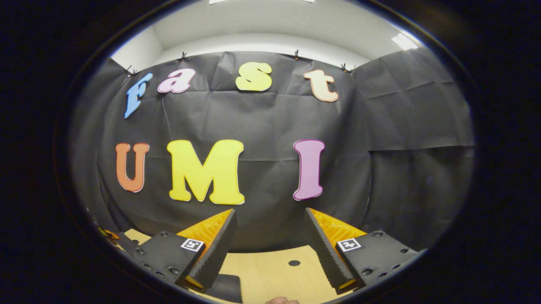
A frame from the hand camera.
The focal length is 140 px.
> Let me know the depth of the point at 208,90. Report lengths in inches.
About 22.6 in from the camera.
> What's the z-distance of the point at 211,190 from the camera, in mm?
I'd estimate 513 mm.
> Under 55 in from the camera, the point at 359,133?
yes
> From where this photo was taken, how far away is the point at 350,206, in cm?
It's roughly 69.2 cm from the lens.
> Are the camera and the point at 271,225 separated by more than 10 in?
yes
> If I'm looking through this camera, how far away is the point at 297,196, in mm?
597 mm, roughly.
